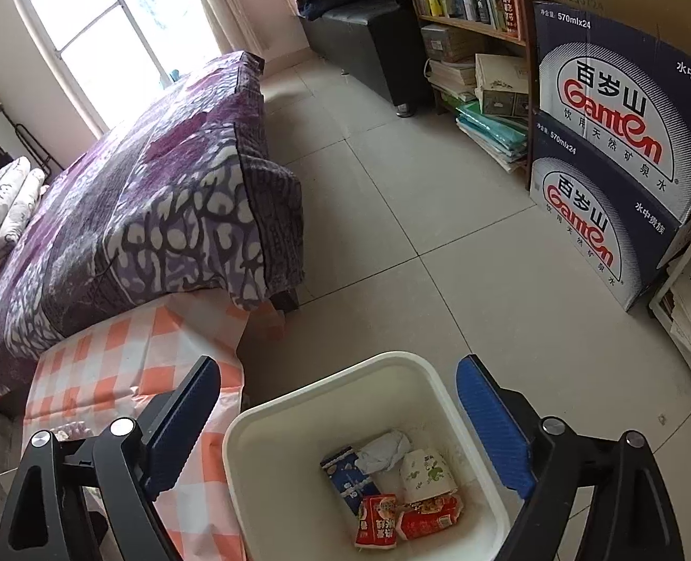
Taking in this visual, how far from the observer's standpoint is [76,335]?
47.6cm

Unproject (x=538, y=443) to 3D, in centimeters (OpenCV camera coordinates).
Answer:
(5.0, 4.3, 6.6)

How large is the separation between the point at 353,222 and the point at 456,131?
473 millimetres

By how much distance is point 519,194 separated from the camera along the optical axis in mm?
688

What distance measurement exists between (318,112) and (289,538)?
4.611 ft

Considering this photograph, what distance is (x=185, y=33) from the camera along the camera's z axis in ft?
5.248

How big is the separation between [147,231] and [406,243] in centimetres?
52.0

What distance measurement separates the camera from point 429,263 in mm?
657

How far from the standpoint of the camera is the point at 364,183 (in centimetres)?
87.3

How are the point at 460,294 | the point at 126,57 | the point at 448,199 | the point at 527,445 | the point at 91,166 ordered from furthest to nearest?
1. the point at 126,57
2. the point at 91,166
3. the point at 448,199
4. the point at 460,294
5. the point at 527,445

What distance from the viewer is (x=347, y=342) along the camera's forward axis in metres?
0.610

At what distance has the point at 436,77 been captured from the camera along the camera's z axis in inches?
32.15

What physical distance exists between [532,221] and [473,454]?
589 mm

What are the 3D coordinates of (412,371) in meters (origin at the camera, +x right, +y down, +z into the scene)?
(0.063, 0.085, 0.292)

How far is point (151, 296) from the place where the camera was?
48.1 centimetres

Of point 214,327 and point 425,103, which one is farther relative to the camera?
point 425,103

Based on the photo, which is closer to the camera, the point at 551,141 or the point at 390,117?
the point at 551,141

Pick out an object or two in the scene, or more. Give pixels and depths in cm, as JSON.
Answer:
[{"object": "blue packet", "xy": [348, 473], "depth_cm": 42.7}, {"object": "paper cup", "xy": [427, 468], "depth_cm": 40.3}, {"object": "crumpled tissue", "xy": [383, 449], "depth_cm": 42.2}, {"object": "bin", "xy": [256, 436], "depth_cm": 30.9}]
